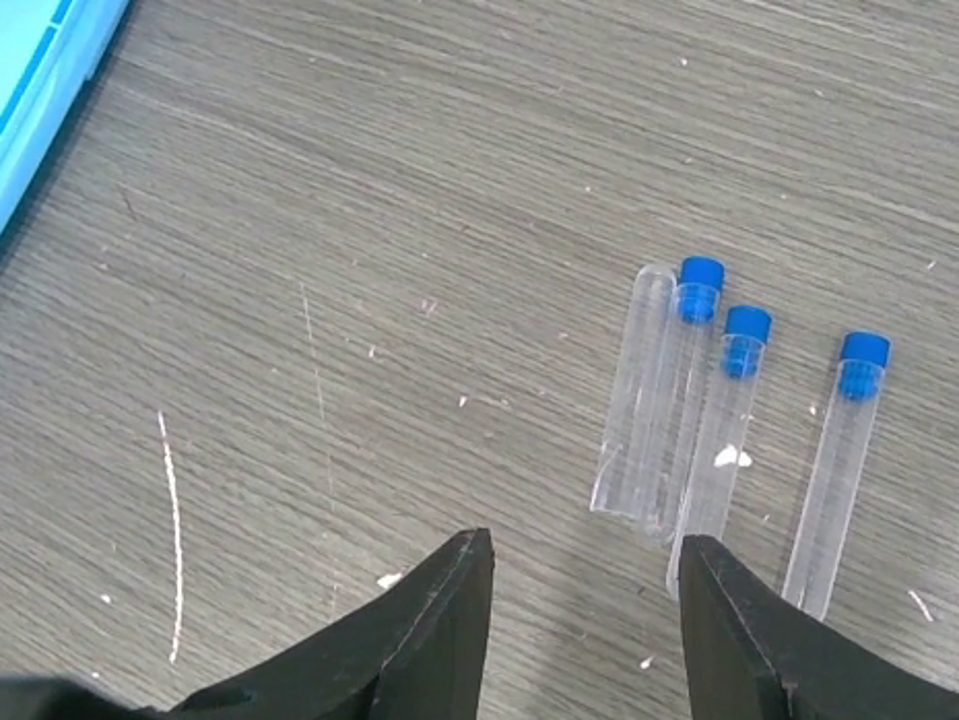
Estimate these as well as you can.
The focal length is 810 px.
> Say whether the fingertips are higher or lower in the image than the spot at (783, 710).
Higher.
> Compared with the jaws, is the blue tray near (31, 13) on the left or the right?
Left.
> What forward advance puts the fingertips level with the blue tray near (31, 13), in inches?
8.8 inches.
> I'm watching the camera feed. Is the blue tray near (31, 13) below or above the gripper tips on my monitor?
Above.
